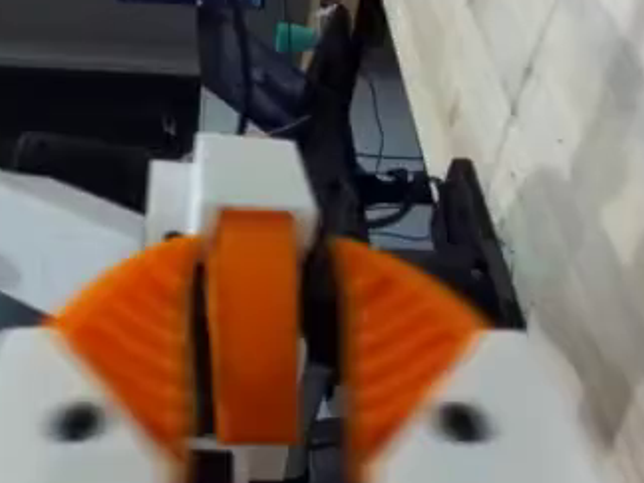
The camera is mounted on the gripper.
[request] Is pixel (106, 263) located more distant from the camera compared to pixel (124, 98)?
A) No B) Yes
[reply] A)
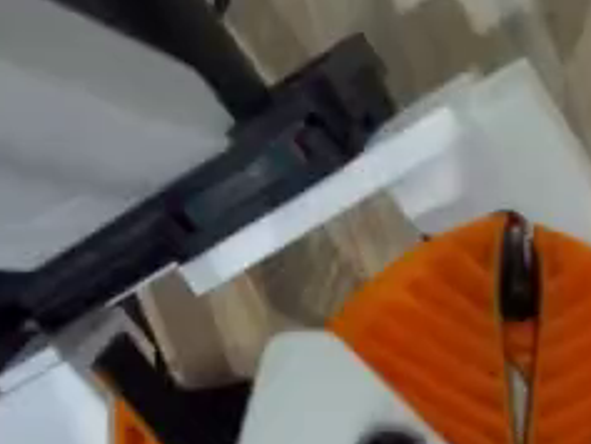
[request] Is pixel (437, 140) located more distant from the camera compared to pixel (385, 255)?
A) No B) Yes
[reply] A)
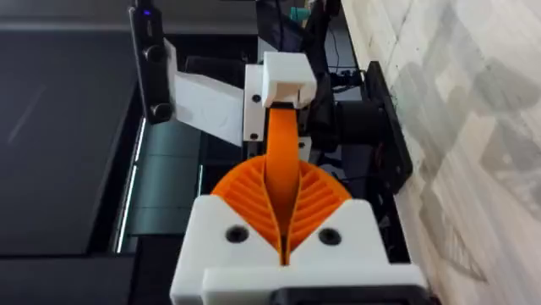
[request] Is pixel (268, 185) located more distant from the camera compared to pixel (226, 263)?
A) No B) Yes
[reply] B)
